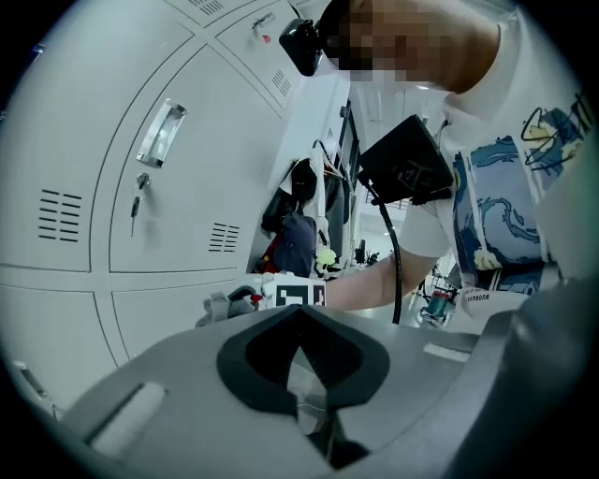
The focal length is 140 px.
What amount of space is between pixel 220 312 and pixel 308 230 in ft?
1.901

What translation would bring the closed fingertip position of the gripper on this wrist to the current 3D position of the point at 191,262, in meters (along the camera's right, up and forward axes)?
(-0.203, 0.009, 0.109)

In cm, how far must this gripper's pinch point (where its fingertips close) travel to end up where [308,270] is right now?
60.8

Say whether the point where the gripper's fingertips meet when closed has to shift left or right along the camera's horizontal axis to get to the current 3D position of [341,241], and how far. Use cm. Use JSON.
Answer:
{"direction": "right", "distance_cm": 31.8}

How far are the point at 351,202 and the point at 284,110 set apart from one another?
42.54 inches

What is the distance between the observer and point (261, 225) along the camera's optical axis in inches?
36.82

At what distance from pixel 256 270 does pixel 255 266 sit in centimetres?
2.8

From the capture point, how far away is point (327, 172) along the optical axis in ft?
3.410

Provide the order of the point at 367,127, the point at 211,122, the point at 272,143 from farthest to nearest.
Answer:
the point at 367,127 → the point at 272,143 → the point at 211,122

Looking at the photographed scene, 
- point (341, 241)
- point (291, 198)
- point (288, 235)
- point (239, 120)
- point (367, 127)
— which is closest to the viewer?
point (239, 120)

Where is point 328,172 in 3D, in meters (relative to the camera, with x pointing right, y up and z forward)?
(0.229, 0.519, 1.040)

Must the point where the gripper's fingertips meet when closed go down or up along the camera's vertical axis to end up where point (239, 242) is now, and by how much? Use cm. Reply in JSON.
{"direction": "up", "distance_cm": 4.3}

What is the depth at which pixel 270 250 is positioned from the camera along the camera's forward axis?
786 millimetres

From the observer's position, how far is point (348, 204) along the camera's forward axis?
1.131 metres

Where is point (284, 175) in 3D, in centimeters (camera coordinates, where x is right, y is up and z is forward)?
(-11.2, 47.9, 101.6)

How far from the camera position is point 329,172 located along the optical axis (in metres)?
1.045

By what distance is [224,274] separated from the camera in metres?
0.288

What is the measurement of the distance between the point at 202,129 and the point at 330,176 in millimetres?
1029

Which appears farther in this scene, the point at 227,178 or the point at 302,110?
the point at 302,110

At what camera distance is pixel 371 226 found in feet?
16.719

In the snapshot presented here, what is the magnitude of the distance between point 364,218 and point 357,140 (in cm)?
267.9

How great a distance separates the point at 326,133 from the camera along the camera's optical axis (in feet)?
4.691

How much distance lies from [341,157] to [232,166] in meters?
2.938

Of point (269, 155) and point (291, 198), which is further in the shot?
point (291, 198)

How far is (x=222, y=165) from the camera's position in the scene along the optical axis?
0.736 feet

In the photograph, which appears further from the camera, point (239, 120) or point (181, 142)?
point (239, 120)

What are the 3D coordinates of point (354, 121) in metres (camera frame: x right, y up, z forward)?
(1.547, 3.285, 3.128)
